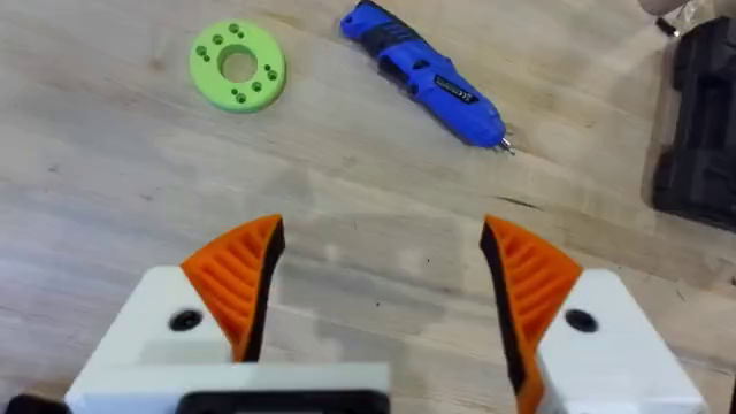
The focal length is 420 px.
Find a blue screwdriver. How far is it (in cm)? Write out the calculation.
Pixel: (426, 74)
Edge pixels: (413, 99), (448, 59)
Size in the image = sqrt((448 - 413)**2 + (99 - 59)**2) = 53 px
Actual size ~ 5.5 cm
Distance from the camera = focal length * actual size / size in the image = 420 * 5.5 / 53 = 43.6 cm
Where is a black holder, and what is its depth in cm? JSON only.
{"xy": [702, 128], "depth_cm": 50.8}
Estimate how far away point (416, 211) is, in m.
0.48
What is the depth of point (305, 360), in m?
0.45
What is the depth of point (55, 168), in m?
0.41
